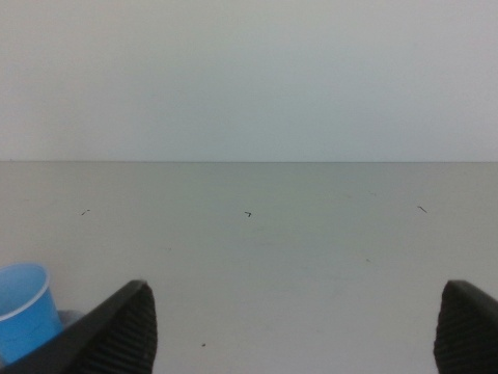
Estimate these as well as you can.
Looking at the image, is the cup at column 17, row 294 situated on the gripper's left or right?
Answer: left
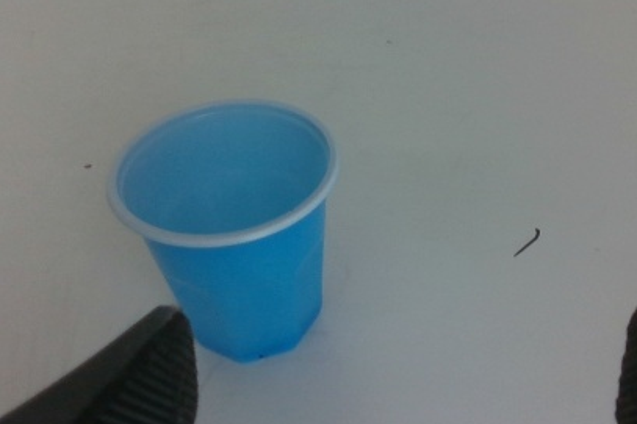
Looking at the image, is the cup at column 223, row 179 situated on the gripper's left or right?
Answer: left
